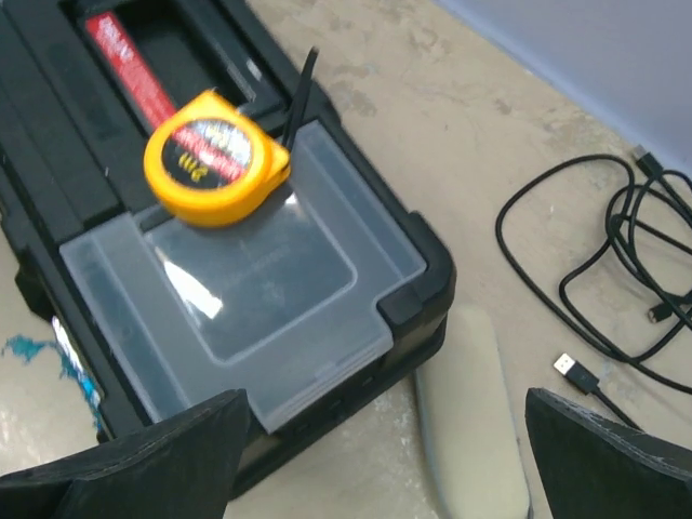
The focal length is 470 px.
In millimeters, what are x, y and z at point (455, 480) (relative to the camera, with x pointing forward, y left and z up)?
(345, -83, -168)

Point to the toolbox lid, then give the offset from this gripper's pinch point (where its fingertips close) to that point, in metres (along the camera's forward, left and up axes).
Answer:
(263, 276), offset (0.083, 0.052, 0.030)

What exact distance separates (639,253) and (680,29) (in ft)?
0.731

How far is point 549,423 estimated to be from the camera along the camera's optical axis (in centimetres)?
11.7

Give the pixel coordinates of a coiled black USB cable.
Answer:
(641, 270)

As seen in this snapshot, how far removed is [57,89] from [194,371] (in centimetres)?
16.6

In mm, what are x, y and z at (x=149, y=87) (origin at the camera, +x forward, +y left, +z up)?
(264, 105, 93)

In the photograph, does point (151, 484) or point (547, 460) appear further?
point (547, 460)

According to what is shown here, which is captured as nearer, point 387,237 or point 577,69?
point 387,237

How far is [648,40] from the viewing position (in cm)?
45.2

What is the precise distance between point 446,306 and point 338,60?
1.305ft

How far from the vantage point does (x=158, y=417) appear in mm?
205

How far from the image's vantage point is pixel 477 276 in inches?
17.86

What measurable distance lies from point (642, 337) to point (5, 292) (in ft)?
1.927

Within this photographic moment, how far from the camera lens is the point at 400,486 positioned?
0.384 m

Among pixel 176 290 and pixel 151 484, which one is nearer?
pixel 151 484

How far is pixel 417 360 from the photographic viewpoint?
297 millimetres

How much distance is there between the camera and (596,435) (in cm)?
9.1

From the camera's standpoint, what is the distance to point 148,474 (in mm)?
85
